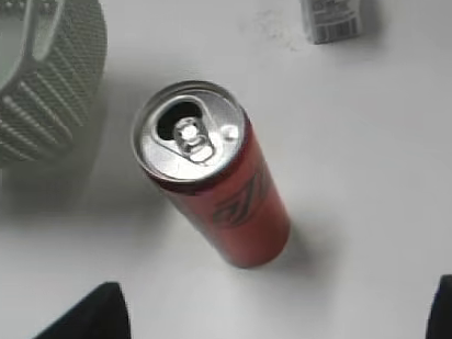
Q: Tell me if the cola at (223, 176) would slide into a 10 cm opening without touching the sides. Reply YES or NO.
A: YES.
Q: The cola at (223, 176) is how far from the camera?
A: 26.6 cm.
